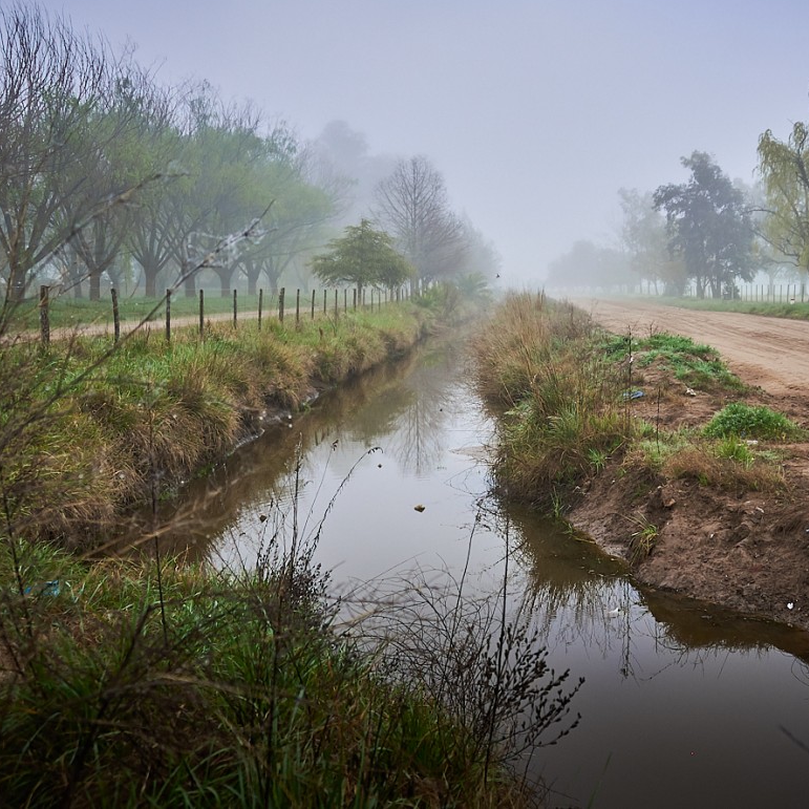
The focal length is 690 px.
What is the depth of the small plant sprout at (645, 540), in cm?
577.3
